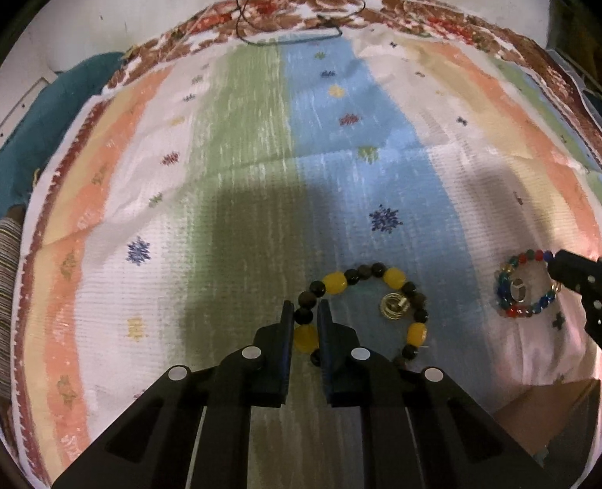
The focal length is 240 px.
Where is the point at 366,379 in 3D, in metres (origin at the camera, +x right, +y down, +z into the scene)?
(0.020, 0.042, 0.063)

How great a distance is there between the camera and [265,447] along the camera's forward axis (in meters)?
0.099

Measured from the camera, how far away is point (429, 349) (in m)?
0.120

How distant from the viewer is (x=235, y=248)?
15.8cm

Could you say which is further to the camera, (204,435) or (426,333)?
(426,333)

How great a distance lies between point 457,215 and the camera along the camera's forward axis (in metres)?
0.152

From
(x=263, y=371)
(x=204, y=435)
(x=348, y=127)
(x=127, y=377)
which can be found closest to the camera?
(x=204, y=435)

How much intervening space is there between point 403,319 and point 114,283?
216mm

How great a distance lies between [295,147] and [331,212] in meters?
0.073

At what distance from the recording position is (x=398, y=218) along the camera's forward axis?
157mm

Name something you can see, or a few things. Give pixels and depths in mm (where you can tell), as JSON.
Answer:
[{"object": "thin black cord", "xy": [293, 42]}, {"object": "small gold ring", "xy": [394, 306]}, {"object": "striped cloth", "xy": [247, 157], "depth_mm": 194}, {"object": "teal cushion", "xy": [41, 122]}]

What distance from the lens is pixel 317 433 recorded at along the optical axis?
0.337 feet

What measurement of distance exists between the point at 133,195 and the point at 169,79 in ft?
0.937

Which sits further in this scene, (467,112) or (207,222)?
(467,112)

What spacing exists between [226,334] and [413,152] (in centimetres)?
20.1

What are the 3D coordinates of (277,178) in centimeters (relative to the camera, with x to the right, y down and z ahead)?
(-1.8, -5.1, 18.0)

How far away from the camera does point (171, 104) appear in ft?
0.855

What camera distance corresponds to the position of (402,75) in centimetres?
24.2
